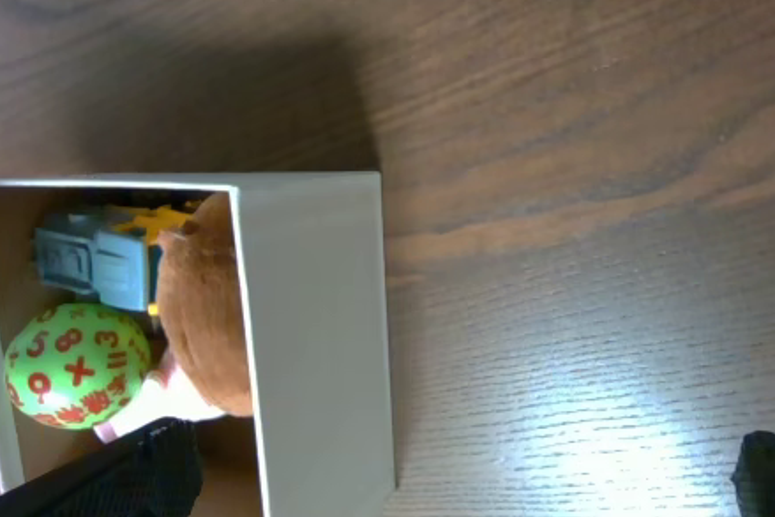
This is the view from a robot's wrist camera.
[INFO] lateral move to align with the green numbered ball: Left 20.0 centimeters
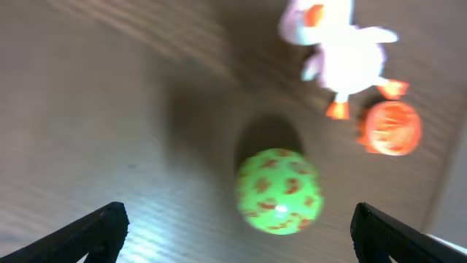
[INFO] lateral move to align with the duck located at <346, 65>: Right 9.6 centimeters
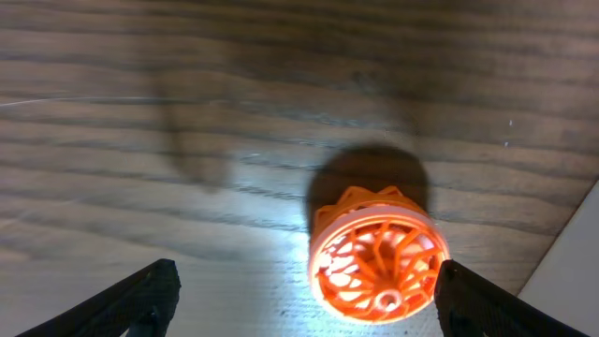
[INFO] lateral move to align with the orange toy: Right 2.8 centimeters
